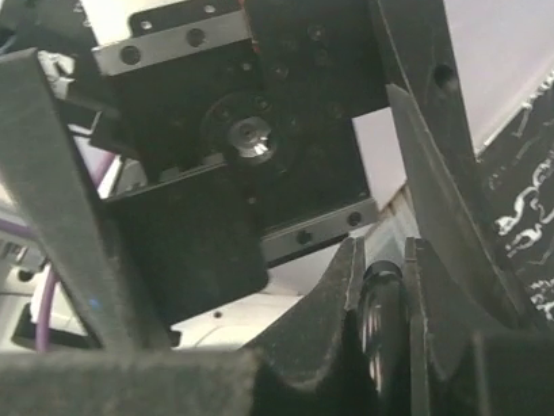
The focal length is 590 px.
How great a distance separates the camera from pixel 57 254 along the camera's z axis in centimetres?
16.2

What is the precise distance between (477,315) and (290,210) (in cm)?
13.0

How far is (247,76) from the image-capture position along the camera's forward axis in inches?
7.86

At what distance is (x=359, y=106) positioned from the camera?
20.0cm

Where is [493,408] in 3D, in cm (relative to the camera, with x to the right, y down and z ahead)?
(1.2, 1.1, 3.2)

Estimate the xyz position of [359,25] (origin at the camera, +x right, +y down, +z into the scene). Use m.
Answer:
(0.027, -0.060, 0.189)

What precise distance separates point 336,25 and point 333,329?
128 mm

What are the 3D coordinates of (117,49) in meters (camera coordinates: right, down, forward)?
(-0.047, -0.048, 0.188)

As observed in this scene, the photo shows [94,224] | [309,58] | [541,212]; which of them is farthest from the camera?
[541,212]

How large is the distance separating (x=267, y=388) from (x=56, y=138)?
14.2cm

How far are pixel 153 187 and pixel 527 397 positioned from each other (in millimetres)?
173

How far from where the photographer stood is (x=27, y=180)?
0.540 feet

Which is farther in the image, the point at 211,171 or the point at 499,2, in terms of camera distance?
the point at 499,2

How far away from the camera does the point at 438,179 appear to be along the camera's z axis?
0.538ft

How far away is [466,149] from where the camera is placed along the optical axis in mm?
163

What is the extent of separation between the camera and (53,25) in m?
0.237

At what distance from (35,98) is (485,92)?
699mm

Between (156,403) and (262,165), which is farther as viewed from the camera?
(262,165)

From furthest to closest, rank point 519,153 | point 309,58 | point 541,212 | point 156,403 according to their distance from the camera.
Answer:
1. point 519,153
2. point 541,212
3. point 309,58
4. point 156,403

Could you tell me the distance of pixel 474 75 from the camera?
74.1 centimetres

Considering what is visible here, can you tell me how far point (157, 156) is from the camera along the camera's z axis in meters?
0.204

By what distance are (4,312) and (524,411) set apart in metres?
1.008
